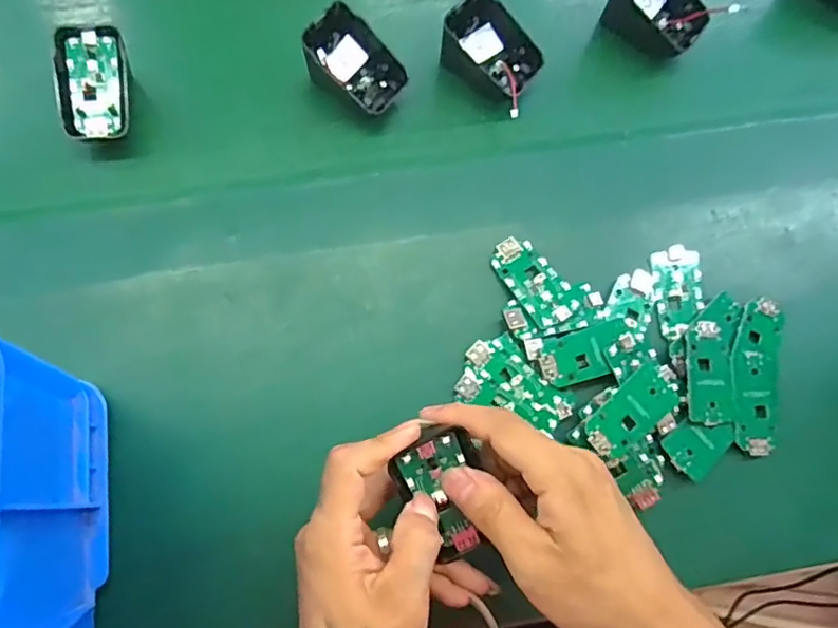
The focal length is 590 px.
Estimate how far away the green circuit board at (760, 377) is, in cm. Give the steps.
Endpoints: (761, 298), (749, 456)
Physical size ≈ 10.1 cm
Apparent size = √((761 − 749)² + (456 − 298)²) = 158 px
Depth = focal length × physical size / apparent size = 590 × 10.1 / 158 = 37.7 cm
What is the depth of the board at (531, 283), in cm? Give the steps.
Endpoints: (502, 240), (565, 320)
Physical size ≈ 6.5 cm
Apparent size = √((565 − 502)² + (320 − 240)²) = 102 px
Depth = focal length × physical size / apparent size = 590 × 6.5 / 102 = 37.6 cm
